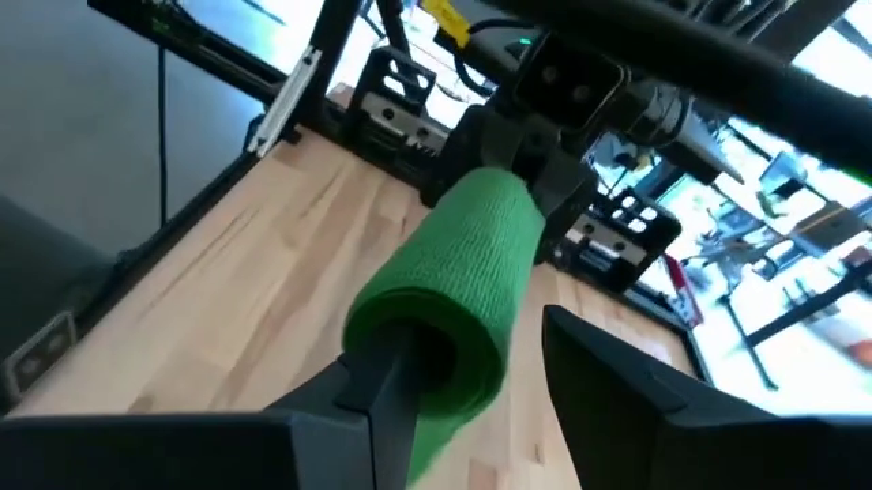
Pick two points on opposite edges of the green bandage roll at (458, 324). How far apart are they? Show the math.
Real size ≈ 3.5 cm
Endpoints: (387, 262), (506, 366)
Apparent size = √((506 − 387)² + (366 − 262)²) = 158 px
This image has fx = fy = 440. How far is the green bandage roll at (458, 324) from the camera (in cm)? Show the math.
Depth = focal length × real size / apparent size = 440 × 3.5 / 158 = 9.7 cm
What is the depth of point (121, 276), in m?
0.342
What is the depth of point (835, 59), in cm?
302.4
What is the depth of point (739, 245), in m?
3.218
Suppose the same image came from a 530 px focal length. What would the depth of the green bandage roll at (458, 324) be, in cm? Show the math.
Depth = focal length × real size / apparent size = 530 × 3.5 / 158 = 11.7 cm
